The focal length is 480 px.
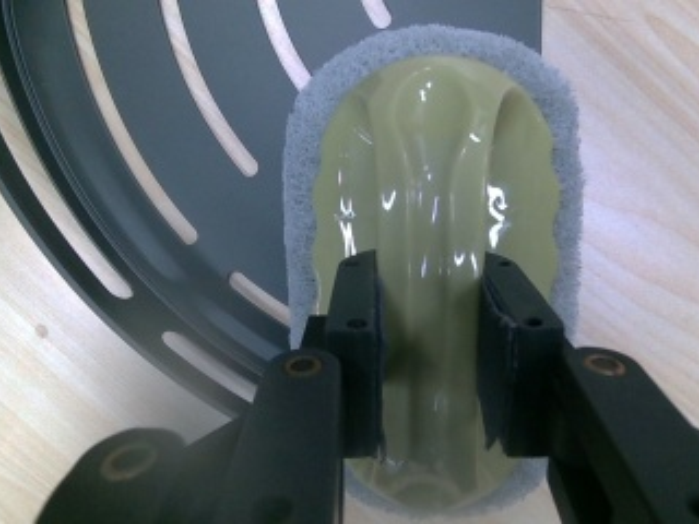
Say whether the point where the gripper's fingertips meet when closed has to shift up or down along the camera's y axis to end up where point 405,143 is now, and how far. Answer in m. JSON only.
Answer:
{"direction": "up", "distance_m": 0.030}

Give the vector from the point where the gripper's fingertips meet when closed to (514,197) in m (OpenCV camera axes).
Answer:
(0.026, -0.023, 0.009)

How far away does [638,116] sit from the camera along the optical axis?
0.593 feet

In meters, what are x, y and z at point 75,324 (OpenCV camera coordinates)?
(-0.127, 0.029, 0.228)

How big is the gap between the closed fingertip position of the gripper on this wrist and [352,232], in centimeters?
2.3

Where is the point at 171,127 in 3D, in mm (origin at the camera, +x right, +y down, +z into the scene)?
(-76, -57, 208)

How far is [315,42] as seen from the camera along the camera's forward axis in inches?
7.65

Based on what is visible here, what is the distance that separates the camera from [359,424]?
0.080 metres

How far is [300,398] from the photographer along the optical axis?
65 mm

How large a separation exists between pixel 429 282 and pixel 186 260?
150mm

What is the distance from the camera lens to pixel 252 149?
0.204 m

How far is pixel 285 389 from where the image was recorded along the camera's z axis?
6.7 cm

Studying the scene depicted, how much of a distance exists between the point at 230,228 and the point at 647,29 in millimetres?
187

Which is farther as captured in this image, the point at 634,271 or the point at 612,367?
the point at 634,271

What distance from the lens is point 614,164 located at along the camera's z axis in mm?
185

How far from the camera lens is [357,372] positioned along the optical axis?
77 millimetres

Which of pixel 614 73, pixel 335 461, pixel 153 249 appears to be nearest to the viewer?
pixel 335 461

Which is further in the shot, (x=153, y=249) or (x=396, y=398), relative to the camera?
(x=153, y=249)

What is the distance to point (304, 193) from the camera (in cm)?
13.6

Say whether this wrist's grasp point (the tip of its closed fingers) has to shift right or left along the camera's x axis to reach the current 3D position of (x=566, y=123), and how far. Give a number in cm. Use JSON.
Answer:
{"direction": "right", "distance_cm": 4.3}

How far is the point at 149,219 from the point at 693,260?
23.2 centimetres

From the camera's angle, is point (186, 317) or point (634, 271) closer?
point (634, 271)

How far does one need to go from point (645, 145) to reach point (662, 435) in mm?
166

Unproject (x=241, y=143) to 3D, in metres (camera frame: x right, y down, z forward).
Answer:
(-0.045, -0.050, 0.204)

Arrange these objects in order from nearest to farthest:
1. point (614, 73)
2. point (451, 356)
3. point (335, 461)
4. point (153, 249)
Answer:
point (335, 461), point (451, 356), point (614, 73), point (153, 249)

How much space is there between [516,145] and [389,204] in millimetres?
44

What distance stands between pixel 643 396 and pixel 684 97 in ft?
0.557
